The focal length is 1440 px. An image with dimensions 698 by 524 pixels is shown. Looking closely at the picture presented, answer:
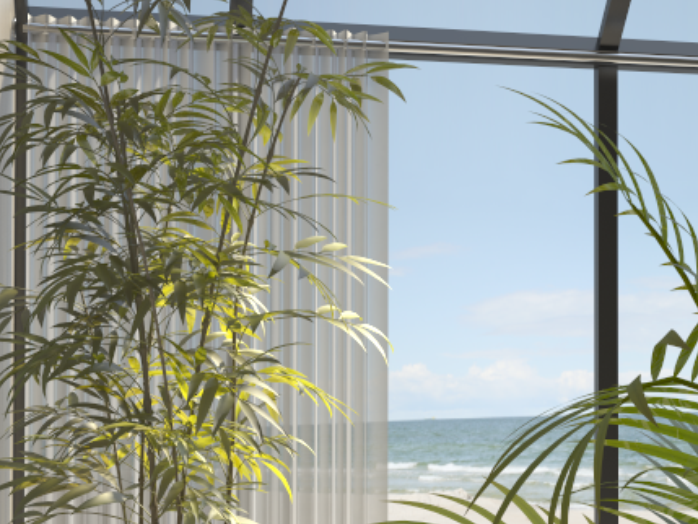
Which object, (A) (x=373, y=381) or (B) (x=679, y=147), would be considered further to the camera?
(B) (x=679, y=147)

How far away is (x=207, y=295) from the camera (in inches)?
95.4

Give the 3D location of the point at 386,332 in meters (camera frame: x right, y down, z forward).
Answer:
(0.13, 0.24, 4.99)

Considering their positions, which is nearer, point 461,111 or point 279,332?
point 279,332

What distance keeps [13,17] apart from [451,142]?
11.0m

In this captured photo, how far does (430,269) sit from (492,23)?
2773mm

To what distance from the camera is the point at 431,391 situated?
15529mm

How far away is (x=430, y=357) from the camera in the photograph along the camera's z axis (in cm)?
1554

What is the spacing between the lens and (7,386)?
4.72m

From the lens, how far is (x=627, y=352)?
1553 cm

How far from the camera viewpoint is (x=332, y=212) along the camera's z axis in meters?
5.00

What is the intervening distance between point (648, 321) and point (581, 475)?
1.85 meters

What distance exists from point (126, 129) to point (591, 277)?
13595 mm

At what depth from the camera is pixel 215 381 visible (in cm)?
228

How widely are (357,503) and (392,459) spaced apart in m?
10.6

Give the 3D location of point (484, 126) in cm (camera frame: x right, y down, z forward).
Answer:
(147, -148, 1570)

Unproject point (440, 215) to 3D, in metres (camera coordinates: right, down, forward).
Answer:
(0.99, -0.50, 15.62)

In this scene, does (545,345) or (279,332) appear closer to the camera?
(279,332)

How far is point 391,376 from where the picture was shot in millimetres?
15506

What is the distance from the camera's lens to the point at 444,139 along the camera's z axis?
51.4ft

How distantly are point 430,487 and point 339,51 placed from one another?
35.8ft
